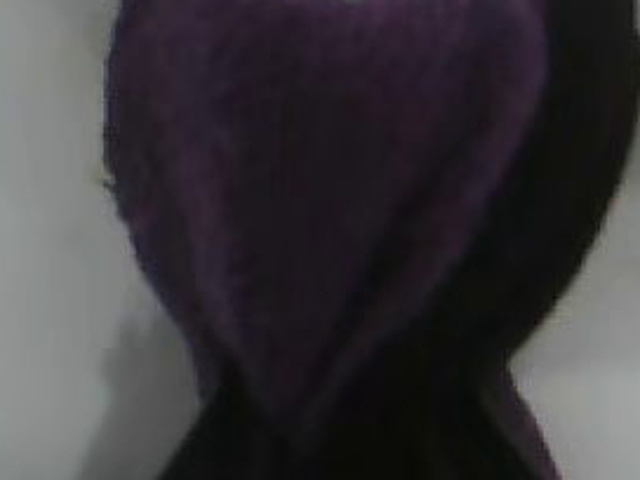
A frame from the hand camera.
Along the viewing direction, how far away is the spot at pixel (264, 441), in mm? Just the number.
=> 100
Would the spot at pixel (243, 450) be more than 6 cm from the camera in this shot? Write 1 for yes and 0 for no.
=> 1
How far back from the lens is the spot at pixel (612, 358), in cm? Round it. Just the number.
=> 14
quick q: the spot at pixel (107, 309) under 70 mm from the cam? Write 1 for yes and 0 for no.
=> 0
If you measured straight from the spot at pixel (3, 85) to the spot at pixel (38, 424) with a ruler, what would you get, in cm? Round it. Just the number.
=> 4
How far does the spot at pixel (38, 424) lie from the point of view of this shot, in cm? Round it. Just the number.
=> 16
